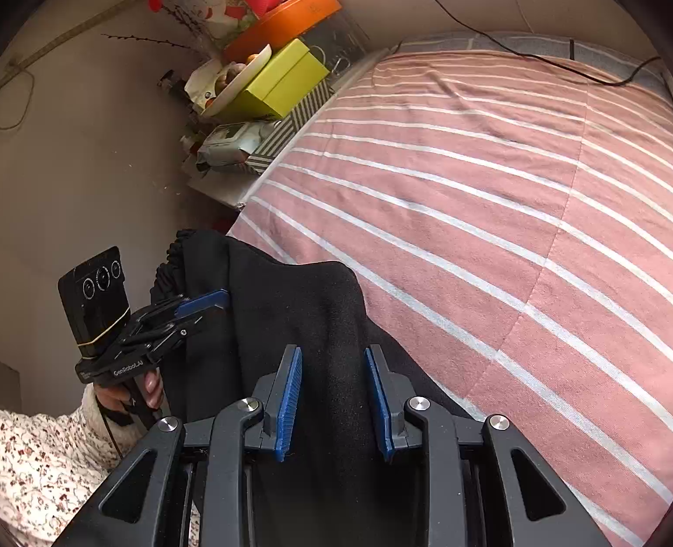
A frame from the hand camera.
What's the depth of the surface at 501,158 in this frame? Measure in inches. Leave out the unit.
6.4
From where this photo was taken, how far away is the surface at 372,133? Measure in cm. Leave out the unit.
26.9
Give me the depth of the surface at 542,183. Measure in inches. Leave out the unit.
5.3
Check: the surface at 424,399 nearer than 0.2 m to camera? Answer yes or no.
yes
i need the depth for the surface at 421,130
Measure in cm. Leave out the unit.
22.6
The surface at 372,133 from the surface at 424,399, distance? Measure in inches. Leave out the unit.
10.8
